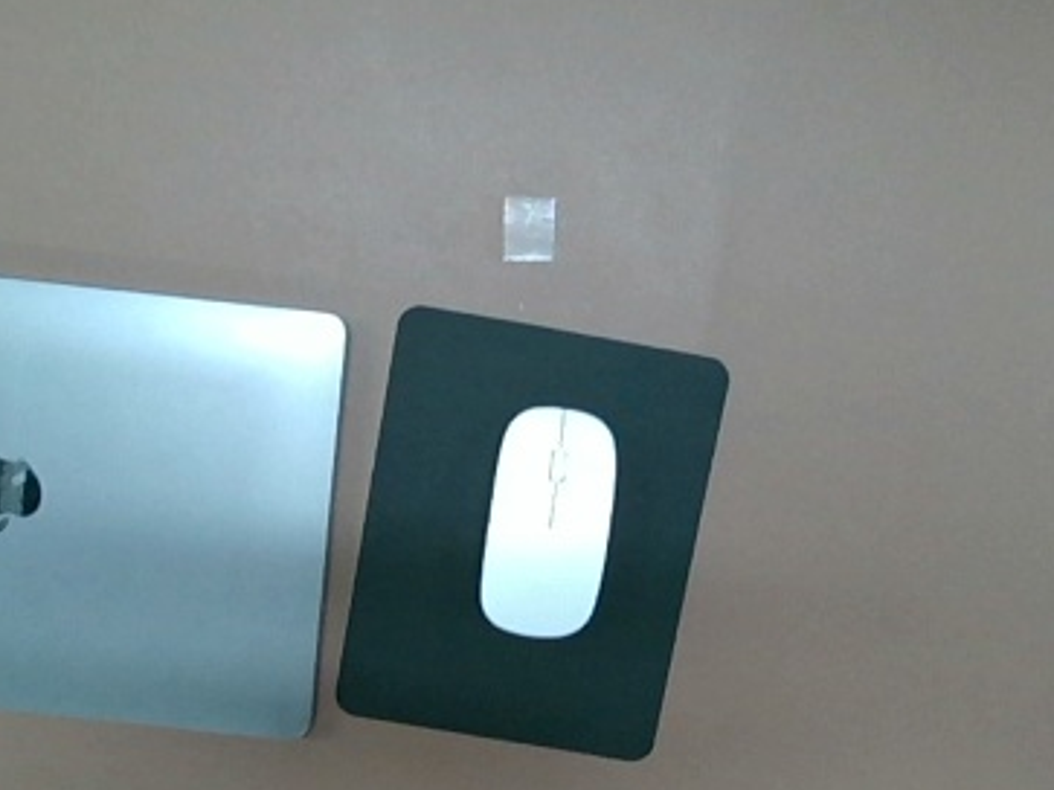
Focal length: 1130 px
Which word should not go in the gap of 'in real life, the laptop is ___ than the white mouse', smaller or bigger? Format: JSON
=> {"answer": "smaller"}
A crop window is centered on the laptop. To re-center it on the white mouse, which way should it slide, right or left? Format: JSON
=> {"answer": "right"}
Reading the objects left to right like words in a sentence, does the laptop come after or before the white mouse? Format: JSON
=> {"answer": "before"}
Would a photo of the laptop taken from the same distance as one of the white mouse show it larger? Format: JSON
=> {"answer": "yes"}
